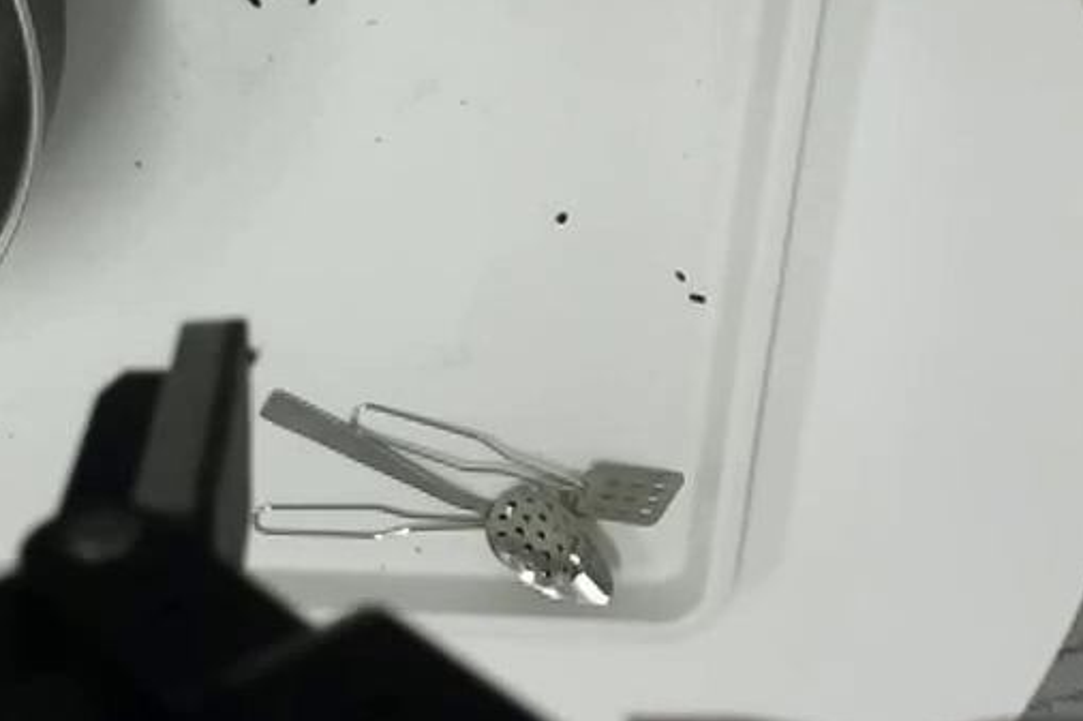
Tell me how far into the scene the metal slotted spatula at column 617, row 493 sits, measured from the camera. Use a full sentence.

The camera sees the metal slotted spatula at column 617, row 493 at a depth of 0.683 metres.

